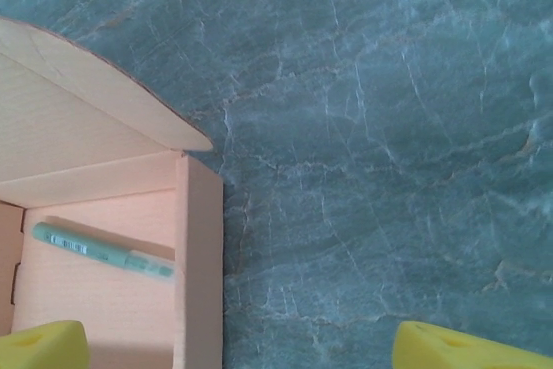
1. What would it take, sideways and vertically, for the arm to point at the box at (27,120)? Tell me briefly.
Roughly 7.7 cm left and 3.5 cm up.
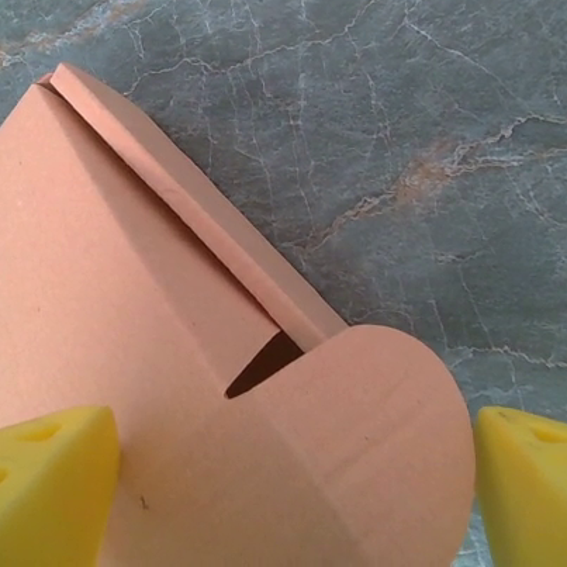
2. What would it take, sideways and vertically, for the arm to point at the paper box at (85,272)? Tell me briefly.
Roughly 4.4 cm left and 1.3 cm up.
